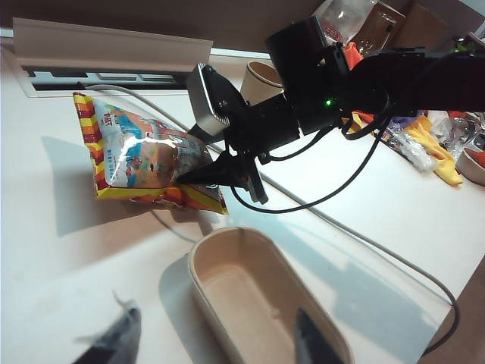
What's the range from the camera to the bag seen at <142, 155>?

Roughly 330 mm.

How far do the fingertips need to slide left or right to match up with the bag seen at <142, 155>?

I'd say 95 mm left.

